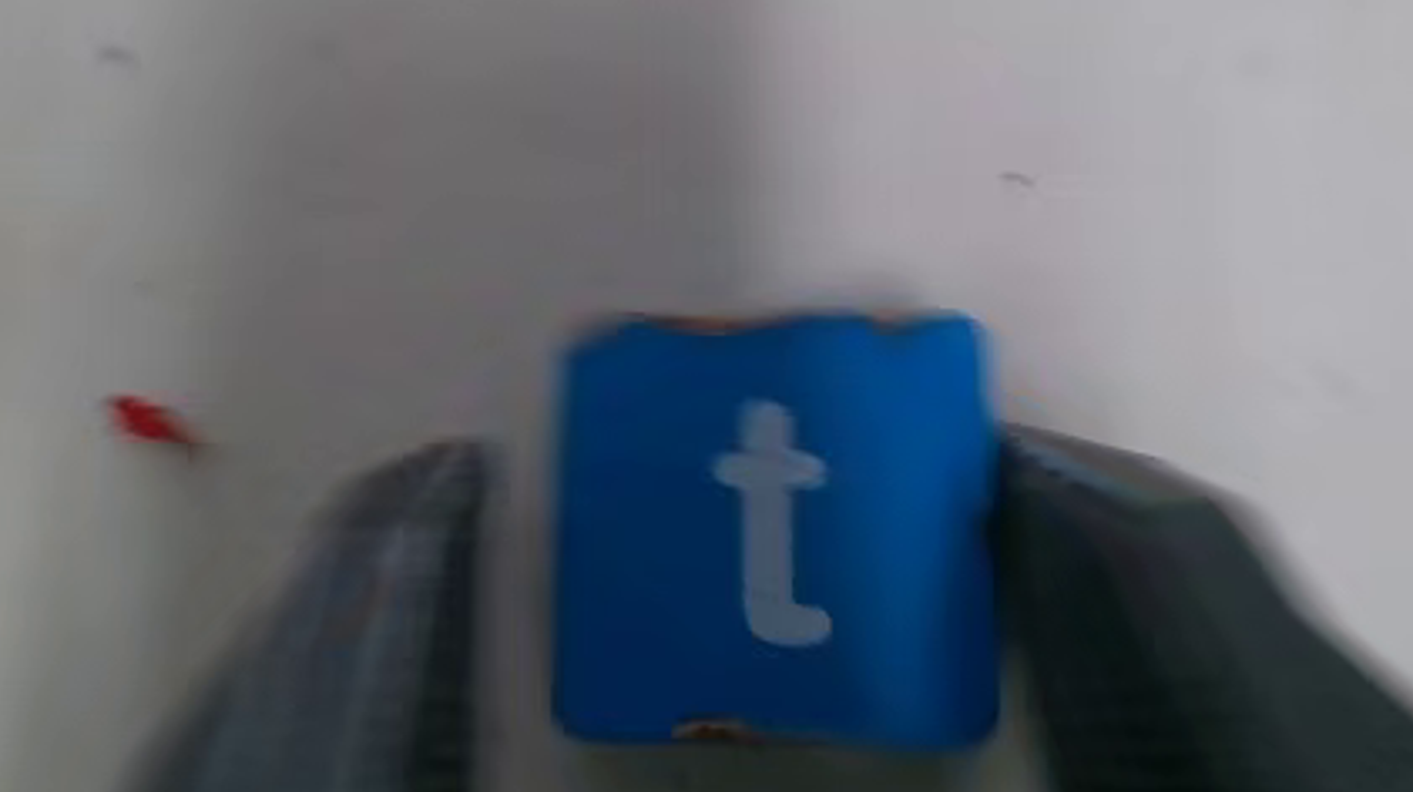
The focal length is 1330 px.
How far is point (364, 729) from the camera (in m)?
0.067
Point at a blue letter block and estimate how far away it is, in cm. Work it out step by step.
Pixel: (776, 481)
Endpoints: (558, 530), (978, 530)
Size in the image = 978 - 558 = 420 px
True size: about 3.1 cm
Depth = focal length * true size / size in the image = 1330 * 3.1 / 420 = 9.8 cm
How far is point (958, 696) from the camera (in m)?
0.093
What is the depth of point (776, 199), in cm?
11.2
